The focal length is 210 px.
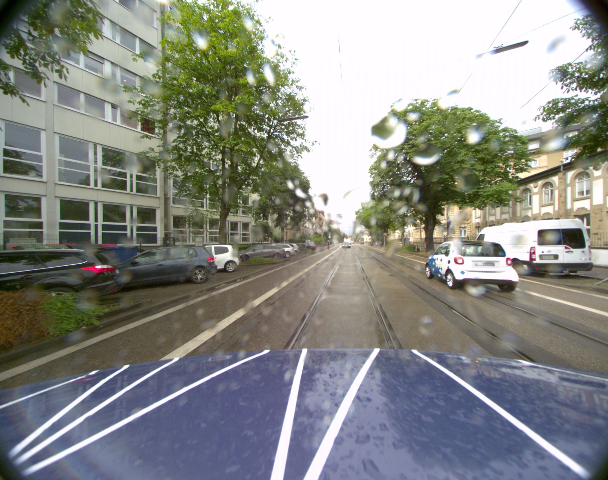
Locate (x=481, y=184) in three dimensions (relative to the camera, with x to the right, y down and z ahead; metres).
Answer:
(13.89, -4.58, 16.81)

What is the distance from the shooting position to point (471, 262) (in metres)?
5.68

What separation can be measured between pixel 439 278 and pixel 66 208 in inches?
941

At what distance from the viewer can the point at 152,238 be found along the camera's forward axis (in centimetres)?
1605

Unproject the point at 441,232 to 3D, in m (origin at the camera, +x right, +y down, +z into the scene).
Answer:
(28.33, -2.02, 44.45)

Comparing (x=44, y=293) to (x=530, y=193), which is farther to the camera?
(x=530, y=193)

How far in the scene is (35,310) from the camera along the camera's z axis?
3.70 m

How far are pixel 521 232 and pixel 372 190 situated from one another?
20832 millimetres

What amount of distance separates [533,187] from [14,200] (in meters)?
41.8

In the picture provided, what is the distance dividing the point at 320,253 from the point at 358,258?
33.2 feet

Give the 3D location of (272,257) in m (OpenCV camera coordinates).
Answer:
(-2.68, 1.24, 17.62)

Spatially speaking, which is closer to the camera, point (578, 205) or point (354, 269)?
point (354, 269)

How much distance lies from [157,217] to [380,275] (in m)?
16.5

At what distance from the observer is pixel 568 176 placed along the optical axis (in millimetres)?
18596

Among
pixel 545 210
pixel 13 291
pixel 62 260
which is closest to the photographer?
pixel 13 291

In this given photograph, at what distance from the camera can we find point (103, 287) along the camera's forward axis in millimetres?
5171

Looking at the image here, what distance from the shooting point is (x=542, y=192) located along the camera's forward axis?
21.2 m

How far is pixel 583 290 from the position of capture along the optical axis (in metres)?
7.13

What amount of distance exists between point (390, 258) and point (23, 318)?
67.3 feet

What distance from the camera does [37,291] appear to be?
4433 mm

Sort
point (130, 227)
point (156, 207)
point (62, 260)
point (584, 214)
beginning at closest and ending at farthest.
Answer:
point (62, 260) < point (130, 227) < point (156, 207) < point (584, 214)

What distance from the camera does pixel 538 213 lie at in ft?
70.4

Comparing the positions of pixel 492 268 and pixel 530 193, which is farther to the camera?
pixel 530 193
